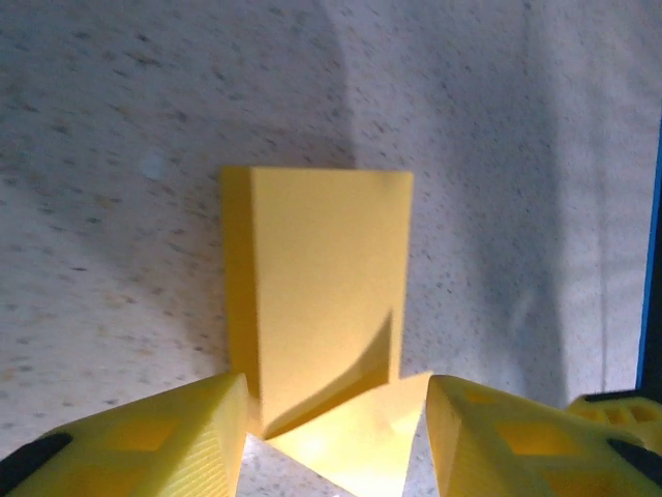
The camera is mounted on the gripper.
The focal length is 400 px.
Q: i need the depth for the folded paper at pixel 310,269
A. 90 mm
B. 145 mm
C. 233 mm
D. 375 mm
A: B
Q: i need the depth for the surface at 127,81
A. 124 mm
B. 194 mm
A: A
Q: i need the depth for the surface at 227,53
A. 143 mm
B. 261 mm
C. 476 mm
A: A
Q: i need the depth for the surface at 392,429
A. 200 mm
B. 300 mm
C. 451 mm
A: A
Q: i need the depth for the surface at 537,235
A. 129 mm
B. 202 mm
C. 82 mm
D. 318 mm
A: D
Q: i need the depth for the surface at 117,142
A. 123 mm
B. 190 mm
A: A
